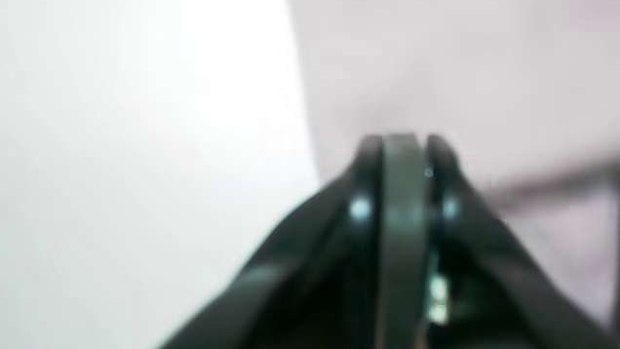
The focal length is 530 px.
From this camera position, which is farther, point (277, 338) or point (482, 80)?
point (482, 80)

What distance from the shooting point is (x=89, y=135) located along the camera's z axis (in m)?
0.159

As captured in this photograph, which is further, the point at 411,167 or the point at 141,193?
the point at 141,193

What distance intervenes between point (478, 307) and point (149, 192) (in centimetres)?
10.3

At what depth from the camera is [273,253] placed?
0.286ft

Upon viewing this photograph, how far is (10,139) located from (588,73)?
0.527 ft

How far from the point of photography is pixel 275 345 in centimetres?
7.3

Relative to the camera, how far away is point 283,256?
0.282ft

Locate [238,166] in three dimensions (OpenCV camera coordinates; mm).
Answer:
(-19, -2, 151)

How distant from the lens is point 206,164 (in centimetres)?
15.3

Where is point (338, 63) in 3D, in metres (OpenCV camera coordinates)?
(0.008, -0.030, 0.147)

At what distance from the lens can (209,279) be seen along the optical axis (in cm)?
15.2

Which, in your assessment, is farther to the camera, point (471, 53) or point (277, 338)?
point (471, 53)

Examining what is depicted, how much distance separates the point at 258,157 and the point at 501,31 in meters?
0.075

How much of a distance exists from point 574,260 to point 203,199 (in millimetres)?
103

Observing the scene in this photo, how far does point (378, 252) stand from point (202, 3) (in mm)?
95

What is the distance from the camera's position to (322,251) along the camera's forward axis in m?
0.089

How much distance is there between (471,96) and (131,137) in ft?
0.310

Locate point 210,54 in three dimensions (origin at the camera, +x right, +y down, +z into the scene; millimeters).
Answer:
(-26, -33, 154)

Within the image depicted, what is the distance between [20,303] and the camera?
0.528 feet

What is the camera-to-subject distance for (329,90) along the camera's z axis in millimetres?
147
